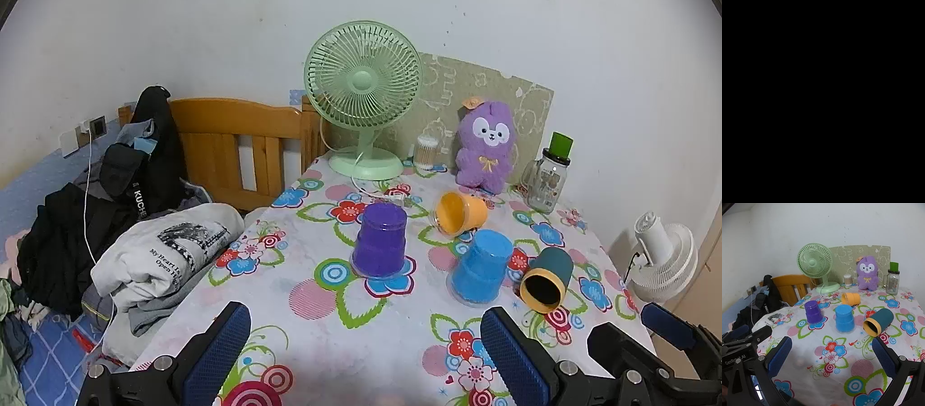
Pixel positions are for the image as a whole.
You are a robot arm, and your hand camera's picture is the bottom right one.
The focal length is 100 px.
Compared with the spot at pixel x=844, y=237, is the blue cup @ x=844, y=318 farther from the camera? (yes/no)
No.

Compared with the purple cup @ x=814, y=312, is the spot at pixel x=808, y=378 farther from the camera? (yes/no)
No.

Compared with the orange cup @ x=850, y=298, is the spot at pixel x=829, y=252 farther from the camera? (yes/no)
Yes.

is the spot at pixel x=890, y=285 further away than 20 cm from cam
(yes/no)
Yes.

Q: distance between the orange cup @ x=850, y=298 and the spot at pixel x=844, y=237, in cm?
About 45.4 cm.

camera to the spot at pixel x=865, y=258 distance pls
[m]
About 0.519 m.

